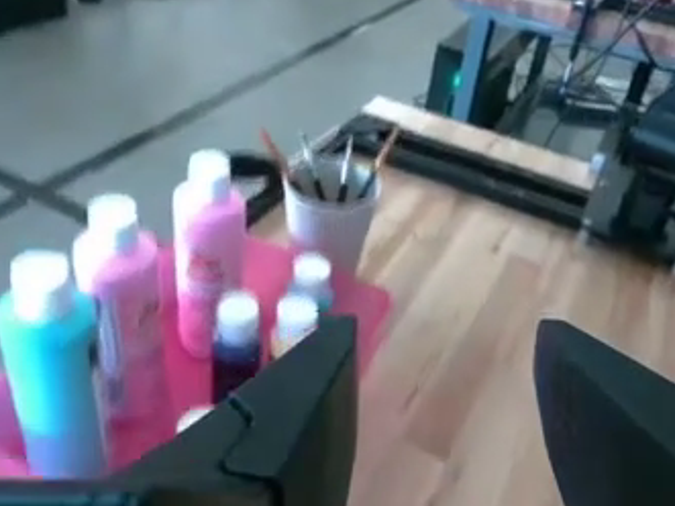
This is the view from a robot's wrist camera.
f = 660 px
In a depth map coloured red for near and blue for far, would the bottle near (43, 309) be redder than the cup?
yes
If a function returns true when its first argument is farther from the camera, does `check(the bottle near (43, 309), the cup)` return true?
no
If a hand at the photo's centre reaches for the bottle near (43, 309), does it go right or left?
left
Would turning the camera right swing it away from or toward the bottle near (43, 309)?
away from
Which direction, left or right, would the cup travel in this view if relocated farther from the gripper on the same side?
left
